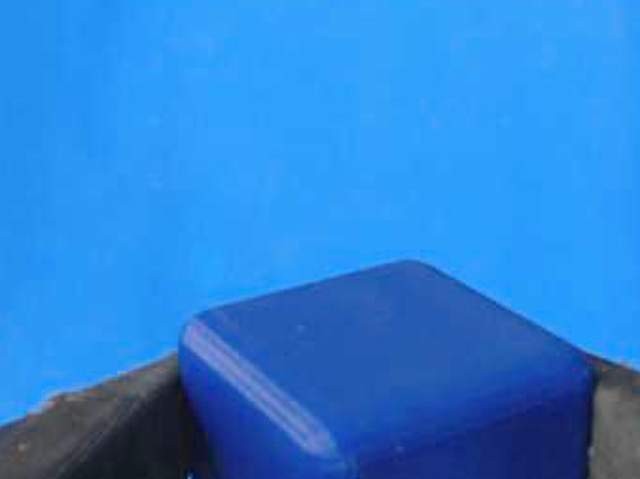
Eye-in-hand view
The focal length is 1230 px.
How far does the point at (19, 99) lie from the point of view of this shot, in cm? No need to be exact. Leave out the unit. 41
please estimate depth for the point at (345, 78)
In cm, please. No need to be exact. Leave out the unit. 43
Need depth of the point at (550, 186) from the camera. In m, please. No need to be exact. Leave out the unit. 0.42
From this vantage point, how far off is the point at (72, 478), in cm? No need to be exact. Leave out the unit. 10
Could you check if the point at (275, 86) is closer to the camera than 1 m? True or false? True.
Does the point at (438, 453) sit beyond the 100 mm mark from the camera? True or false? True.
